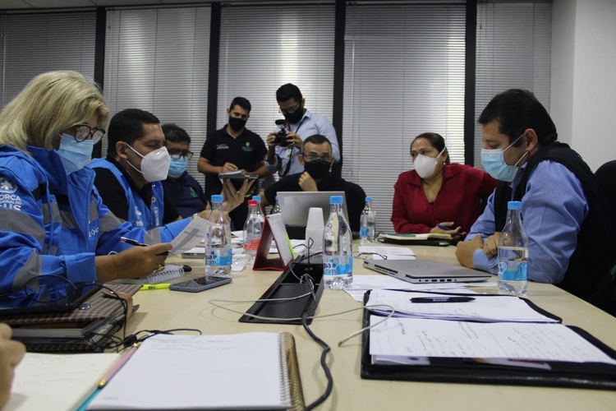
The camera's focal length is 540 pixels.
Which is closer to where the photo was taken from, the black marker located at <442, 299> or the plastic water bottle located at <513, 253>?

black marker

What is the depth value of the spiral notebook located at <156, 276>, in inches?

44.8

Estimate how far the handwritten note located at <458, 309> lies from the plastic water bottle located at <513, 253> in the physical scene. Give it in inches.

10.4

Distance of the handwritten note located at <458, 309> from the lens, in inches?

34.3

